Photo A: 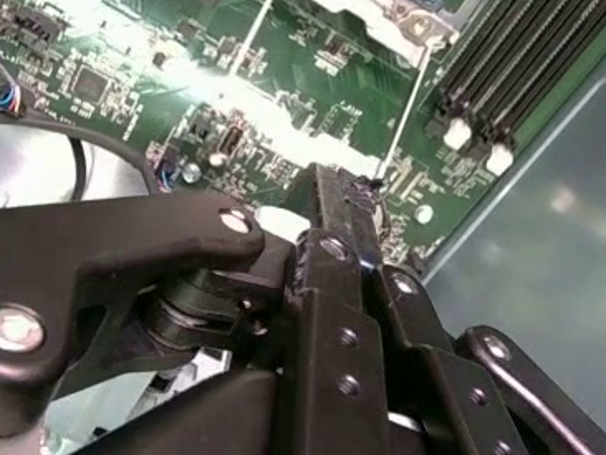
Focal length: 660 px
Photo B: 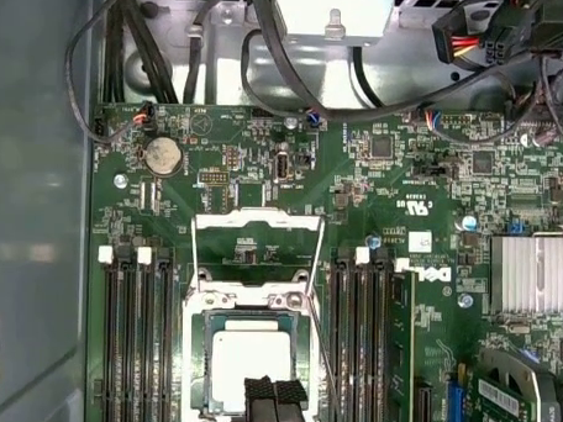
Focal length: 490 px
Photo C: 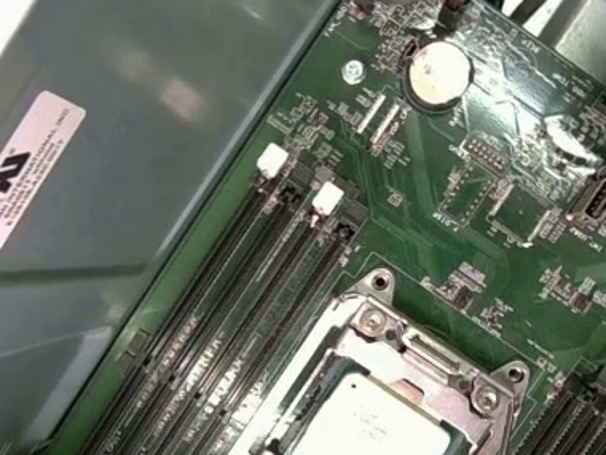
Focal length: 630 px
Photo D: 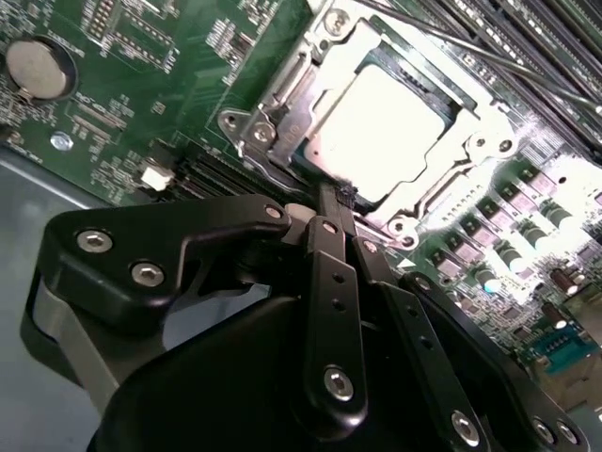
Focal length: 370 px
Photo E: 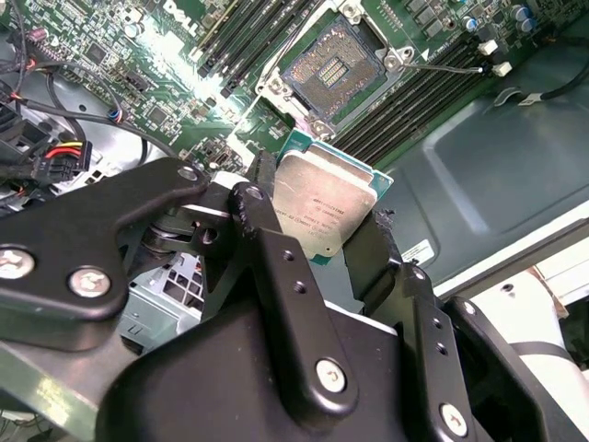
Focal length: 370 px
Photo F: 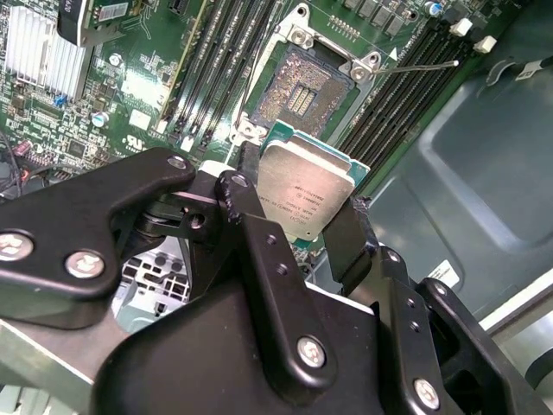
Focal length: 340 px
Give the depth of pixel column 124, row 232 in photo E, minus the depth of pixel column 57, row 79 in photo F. -14 centimetres
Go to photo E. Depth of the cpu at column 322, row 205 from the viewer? 15 centimetres
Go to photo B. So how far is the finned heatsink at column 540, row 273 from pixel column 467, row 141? 8 centimetres
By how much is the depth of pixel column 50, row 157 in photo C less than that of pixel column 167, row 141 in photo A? 16 centimetres
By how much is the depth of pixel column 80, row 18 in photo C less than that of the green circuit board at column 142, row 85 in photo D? 4 centimetres
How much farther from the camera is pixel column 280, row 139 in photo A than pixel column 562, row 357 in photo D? 8 centimetres
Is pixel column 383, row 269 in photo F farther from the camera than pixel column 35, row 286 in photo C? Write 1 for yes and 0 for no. 0
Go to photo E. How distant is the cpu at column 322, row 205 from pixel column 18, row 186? 22 centimetres
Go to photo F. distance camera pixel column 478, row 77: 23 centimetres
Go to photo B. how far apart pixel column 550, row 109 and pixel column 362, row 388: 19 centimetres
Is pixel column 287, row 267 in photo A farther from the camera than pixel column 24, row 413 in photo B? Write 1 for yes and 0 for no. 0
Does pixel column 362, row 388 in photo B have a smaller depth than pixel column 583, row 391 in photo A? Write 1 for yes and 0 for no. 0
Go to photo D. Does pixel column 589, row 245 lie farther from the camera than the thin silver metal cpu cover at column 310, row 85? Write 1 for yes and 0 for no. 1
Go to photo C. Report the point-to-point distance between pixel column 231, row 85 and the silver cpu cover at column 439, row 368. 11 centimetres
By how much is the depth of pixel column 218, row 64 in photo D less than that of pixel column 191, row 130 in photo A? 13 centimetres
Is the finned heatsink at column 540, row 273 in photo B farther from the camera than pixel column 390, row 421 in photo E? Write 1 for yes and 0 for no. 1
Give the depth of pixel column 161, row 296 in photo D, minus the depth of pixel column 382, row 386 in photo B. -21 centimetres
